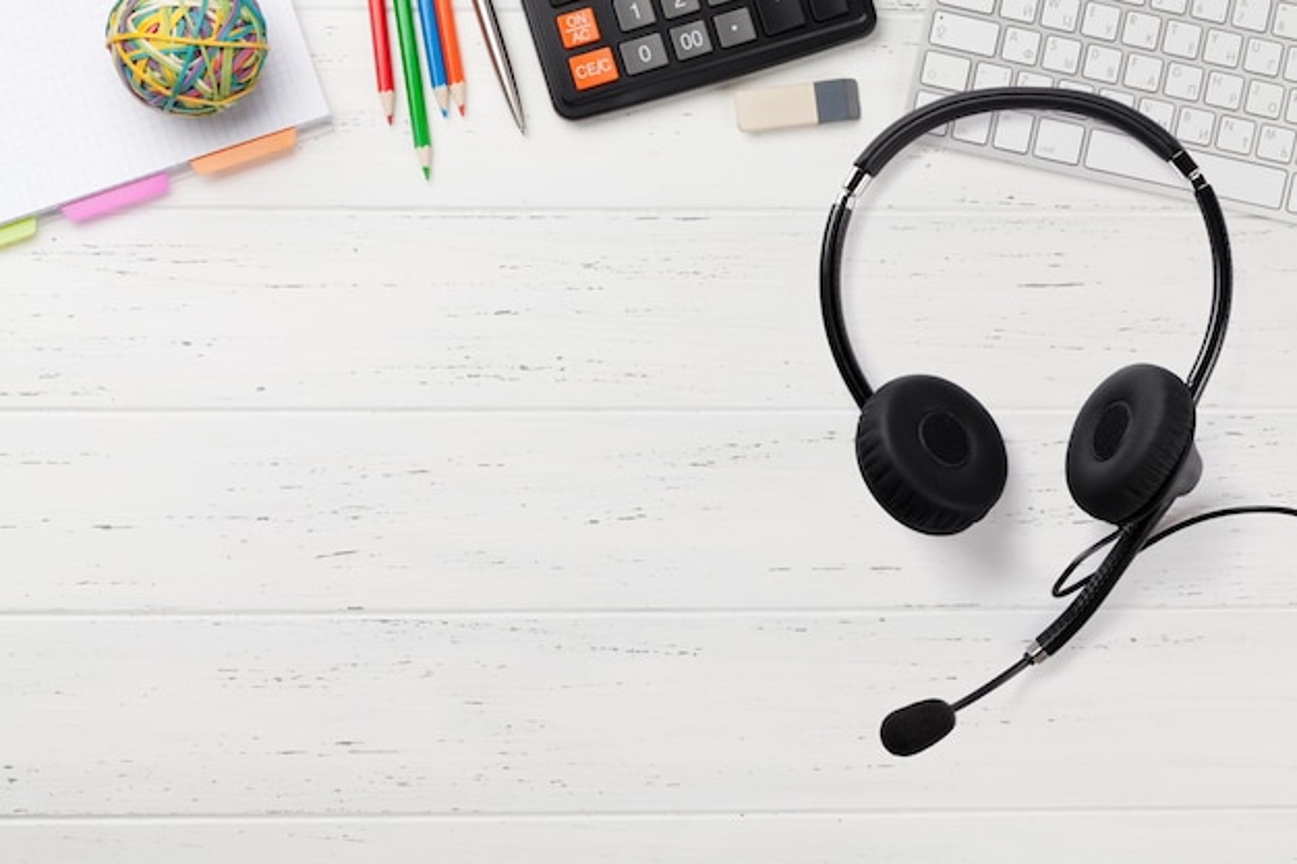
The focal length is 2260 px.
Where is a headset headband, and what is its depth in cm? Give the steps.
Pixel: (995, 104)
Edges: (829, 212), (1219, 204)
Size in the image = √((1219 - 829)² + (212 - 204)²) = 390 px
Physical size ≈ 16.6 cm
Depth = focal length × physical size / size in the image = 2260 × 16.6 / 390 = 96.2 cm
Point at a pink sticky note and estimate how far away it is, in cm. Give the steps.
Pixel: (117, 197)
Edges: (63, 214), (166, 183)
Size in the image = √((166 - 63)² + (214 - 183)²) = 108 px
Physical size ≈ 4.6 cm
Depth = focal length × physical size / size in the image = 2260 × 4.6 / 108 = 96.3 cm
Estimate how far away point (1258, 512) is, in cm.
100.0
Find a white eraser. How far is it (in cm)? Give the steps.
Pixel: (796, 104)
Edges: (734, 110), (858, 98)
Size in the image = √((858 - 734)² + (110 - 98)²) = 125 px
Physical size ≈ 5.4 cm
Depth = focal length × physical size / size in the image = 2260 × 5.4 / 125 = 97.6 cm
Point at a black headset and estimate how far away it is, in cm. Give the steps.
Pixel: (964, 442)
Edges: (952, 728), (1051, 94)
Size in the image = √((1051 - 952)² + (728 - 94)²) = 642 px
Physical size ≈ 26.6 cm
Depth = focal length × physical size / size in the image = 2260 × 26.6 / 642 = 93.6 cm
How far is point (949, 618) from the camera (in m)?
1.002
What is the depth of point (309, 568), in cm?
98.2
